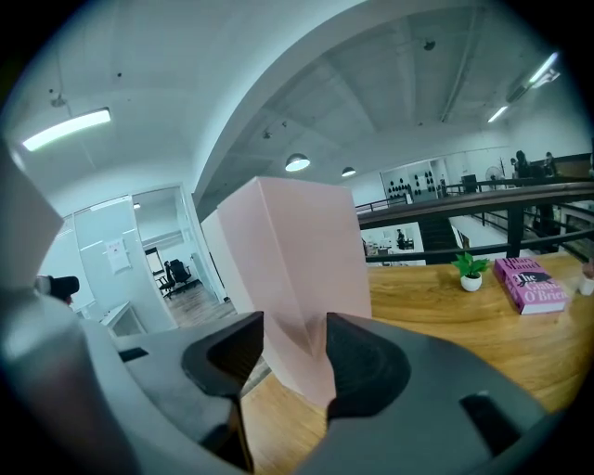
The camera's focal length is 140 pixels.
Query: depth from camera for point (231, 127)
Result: 41.4 in
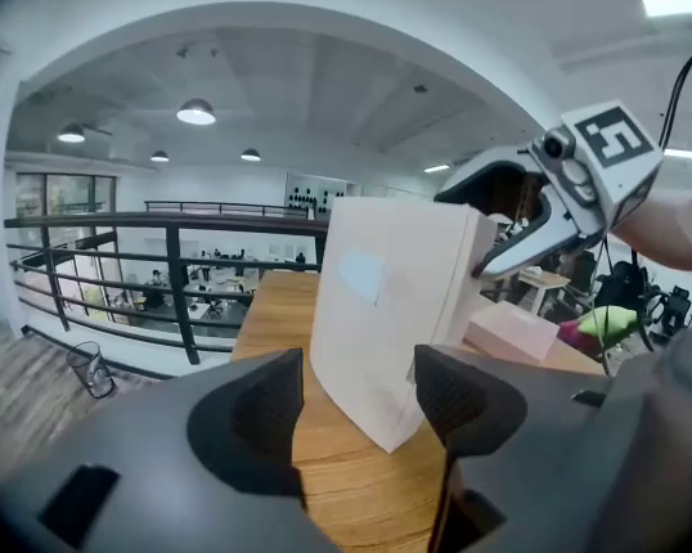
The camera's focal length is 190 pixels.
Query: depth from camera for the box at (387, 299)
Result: 8.3 in
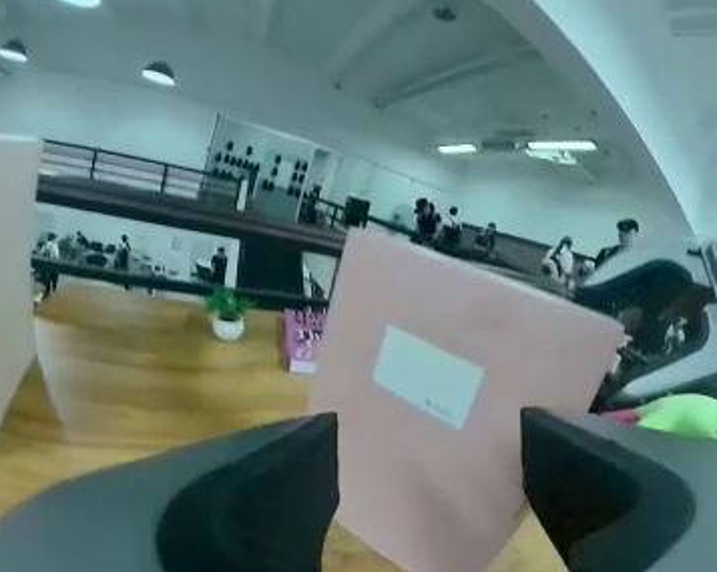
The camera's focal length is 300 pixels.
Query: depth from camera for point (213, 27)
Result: 166.0 in
